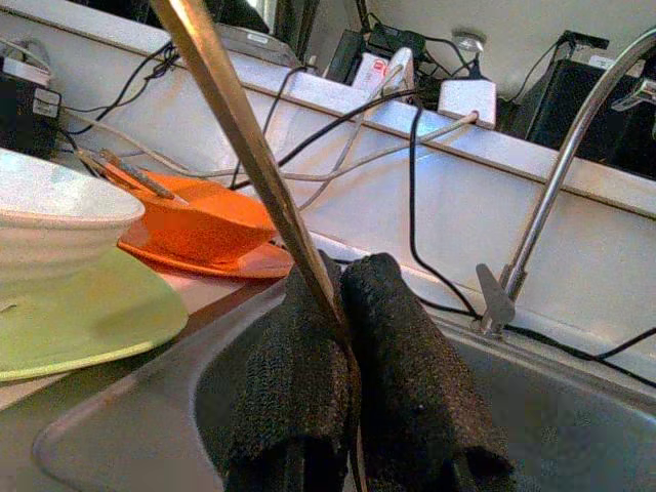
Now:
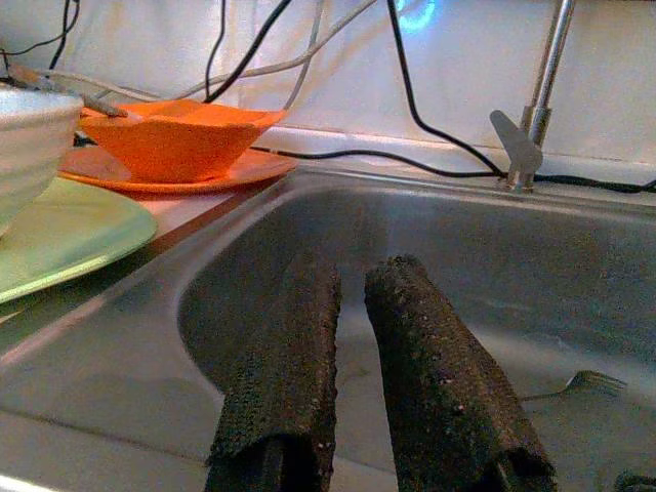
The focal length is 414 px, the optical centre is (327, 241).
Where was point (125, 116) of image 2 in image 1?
[172, 198]
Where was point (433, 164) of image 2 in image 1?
[417, 291]
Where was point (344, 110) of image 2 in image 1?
[350, 225]
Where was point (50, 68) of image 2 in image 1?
[97, 119]
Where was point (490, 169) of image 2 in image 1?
[467, 309]
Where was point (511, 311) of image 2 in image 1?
hidden
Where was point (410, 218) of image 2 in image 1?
hidden
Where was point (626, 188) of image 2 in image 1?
[581, 354]
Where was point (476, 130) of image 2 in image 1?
[460, 272]
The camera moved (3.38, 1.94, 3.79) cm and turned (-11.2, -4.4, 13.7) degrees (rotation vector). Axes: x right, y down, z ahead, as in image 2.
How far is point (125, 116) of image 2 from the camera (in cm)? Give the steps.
Match in image 1: (172, 198)
Lens distortion: small
Without the rotation = (172, 198) rotated by (11.2, 4.4, -13.7) degrees = (188, 152)
Shift in x = 188 - 125 = 63 px
Pixels from centre = 188 - 327 = -139 px
Depth = (focal length * move right - pixels from centre * move ahead) / shift = (414 * 3.38 - (-139) * 3.79) / 63 = (1399.32 - (-526.81)) / 63 = 1926.13 / 63 = 30.6 cm
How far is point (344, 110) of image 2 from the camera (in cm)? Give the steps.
Match in image 1: (350, 225)
Lens distortion: small
Without the rotation = (350, 225) rotated by (11.2, 4.4, -13.7) degrees = (368, 133)
Shift in x = 368 - 344 = 24 px
Pixels from centre = 368 - 327 = 41 px
Depth = (focal length * move right - pixels from centre * move ahead) / shift = (414 * 3.38 - 41 * 3.79) / 24 = (1399.32 - 155.39) / 24 = 1243.93 / 24 = 51.8 cm
